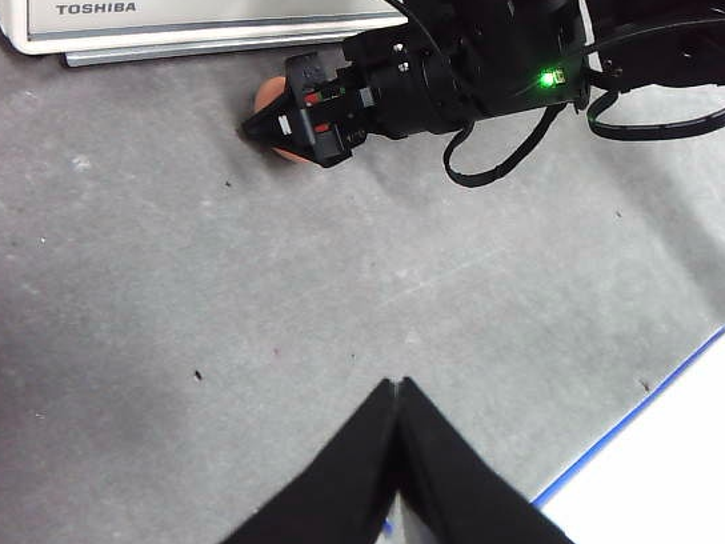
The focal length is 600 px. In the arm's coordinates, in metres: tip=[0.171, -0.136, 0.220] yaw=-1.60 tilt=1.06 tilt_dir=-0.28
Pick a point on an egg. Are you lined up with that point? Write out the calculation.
Egg: at (271, 96)
Going straight down, the gripper lands: below the picture
Offset right in the picture ≈ -0.021 m
Offset up in the picture ≈ 0.260 m
Picture right, in the arm's axes = (cos(yaw), sin(yaw)) = (cos(-1.60), sin(-1.60)) = (-0.029, -1.000)
Picture up, in the arm's axes = (-sin(yaw), cos(yaw)) = (1.000, -0.029)
Move = offset right × picture right + offset up × picture up = -0.021 × (-0.029, -1.000) + 0.260 × (1.000, -0.029) = (0.261, 0.013) m
New position = tip + move = (0.171, -0.136) + (0.261, 0.013) = (0.432, -0.123) m
Length of the move = √(0.261² + 0.013²) = 0.261 m
Lined up (within 0.02 m)? 0.261 ≥ 0.02, so no
